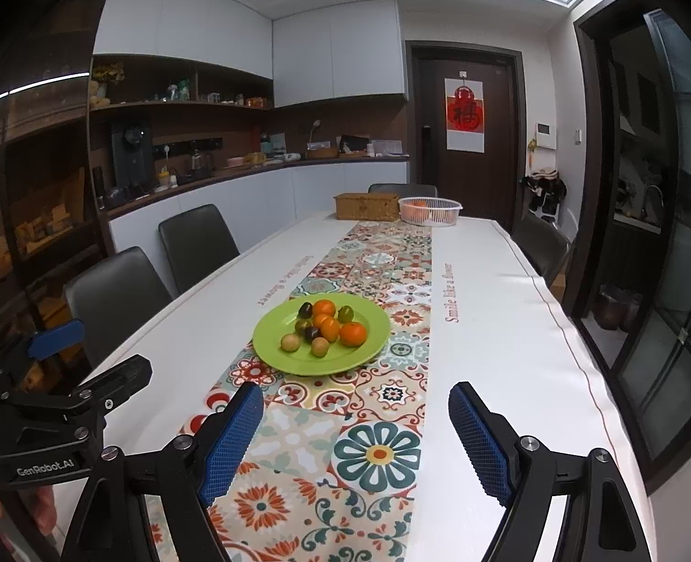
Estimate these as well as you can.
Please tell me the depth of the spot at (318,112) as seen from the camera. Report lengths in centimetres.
Roughly 211.6 cm.
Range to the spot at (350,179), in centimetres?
Roughly 205.6 cm.
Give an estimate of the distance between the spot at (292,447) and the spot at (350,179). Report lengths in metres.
Roughly 2.025 m.
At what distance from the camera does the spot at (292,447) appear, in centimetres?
Roughly 27.0 cm.
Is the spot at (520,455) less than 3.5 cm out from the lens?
No.
